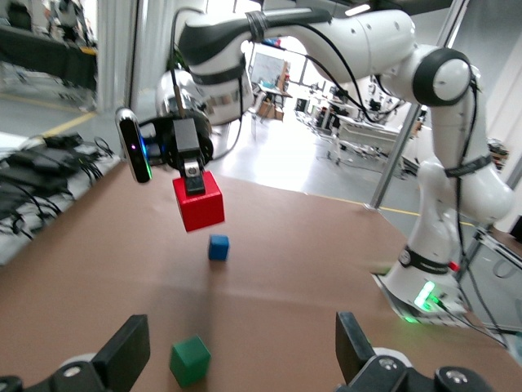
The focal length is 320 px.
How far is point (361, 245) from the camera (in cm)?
117.3
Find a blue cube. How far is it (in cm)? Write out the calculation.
Position in the image: (218, 246)
Opposite edges: (218, 234), (218, 260)
Size in pixels = 260 - 234 = 26 px
Physical size ≈ 7.2 cm
Depth = focal length * physical size / size in pixels = 320 * 7.2 / 26 = 88.6 cm
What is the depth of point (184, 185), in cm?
38.0
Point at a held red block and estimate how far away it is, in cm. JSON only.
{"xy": [200, 205], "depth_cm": 36.7}
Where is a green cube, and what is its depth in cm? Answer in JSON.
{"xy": [190, 359], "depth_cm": 51.2}
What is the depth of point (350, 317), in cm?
13.9
